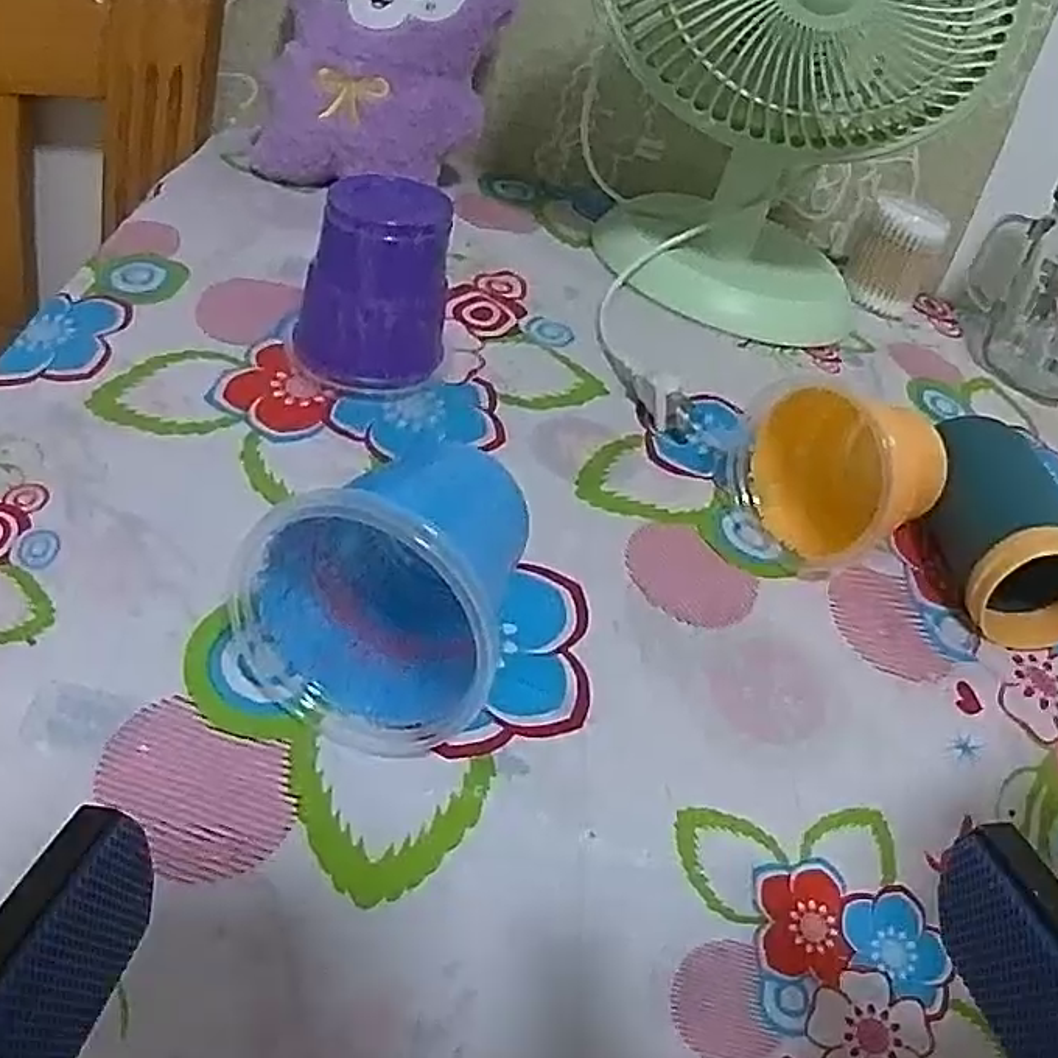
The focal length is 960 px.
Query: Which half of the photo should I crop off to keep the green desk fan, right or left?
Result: left
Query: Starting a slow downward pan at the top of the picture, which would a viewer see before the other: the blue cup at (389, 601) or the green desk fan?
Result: the green desk fan
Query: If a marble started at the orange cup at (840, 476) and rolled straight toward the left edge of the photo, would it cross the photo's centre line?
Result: yes
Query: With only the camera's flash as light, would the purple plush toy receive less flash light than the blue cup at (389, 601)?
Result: yes
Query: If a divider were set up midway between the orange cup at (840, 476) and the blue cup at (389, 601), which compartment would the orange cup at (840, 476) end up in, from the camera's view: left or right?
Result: right
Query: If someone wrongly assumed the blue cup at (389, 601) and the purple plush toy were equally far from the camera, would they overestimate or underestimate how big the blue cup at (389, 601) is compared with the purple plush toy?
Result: overestimate
